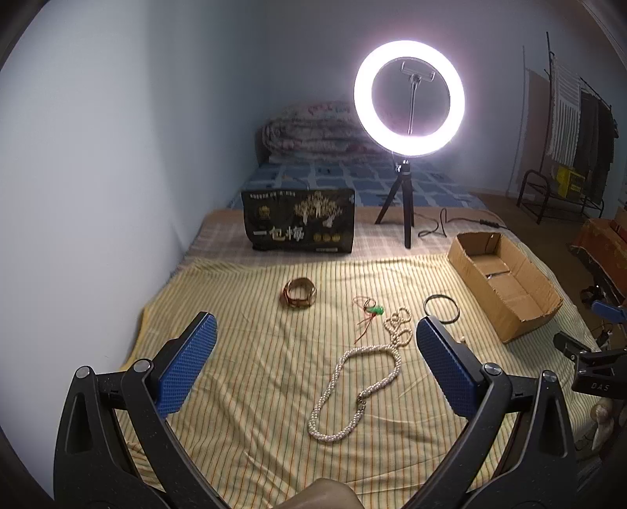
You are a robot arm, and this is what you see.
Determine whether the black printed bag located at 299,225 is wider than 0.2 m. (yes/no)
No.
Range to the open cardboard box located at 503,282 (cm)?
41.0 cm.
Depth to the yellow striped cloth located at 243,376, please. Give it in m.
0.295 m.
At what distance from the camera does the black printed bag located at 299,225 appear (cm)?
51.3 cm.
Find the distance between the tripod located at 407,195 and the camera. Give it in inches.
20.9 in.
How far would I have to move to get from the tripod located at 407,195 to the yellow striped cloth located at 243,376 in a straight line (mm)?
499 mm.
